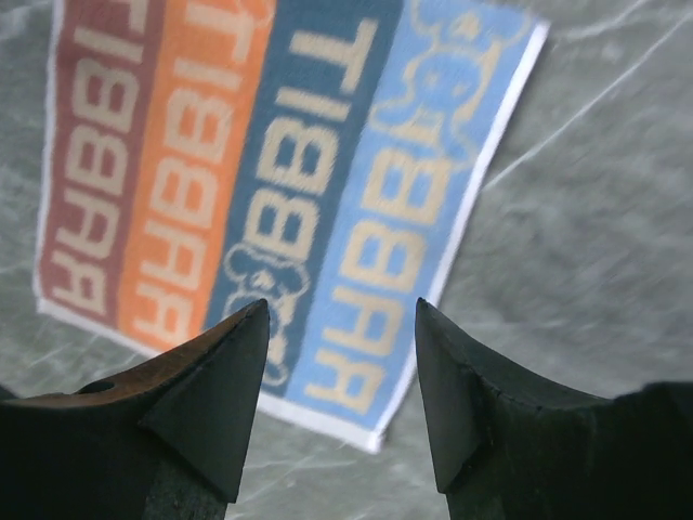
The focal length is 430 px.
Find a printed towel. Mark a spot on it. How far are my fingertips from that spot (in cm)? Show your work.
Where the fingertips would meet: pixel (339, 310), depth ≈ 14.9 cm
Printed towel: pixel (287, 152), depth ≈ 23.1 cm
Forward = object depth − fingertip depth = 23.1 − 14.9 = 8.2 cm
Right of the fingertips ≈ -3.1 cm
Down from the fingertips ≈ -7.6 cm
Total distance = √(forward² + right² + down²) = √(8.2² + (-3.1)² + (-7.6)²) = 11.6 cm
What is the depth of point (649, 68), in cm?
19.4
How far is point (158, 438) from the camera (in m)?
0.068
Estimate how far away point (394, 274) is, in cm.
23.5
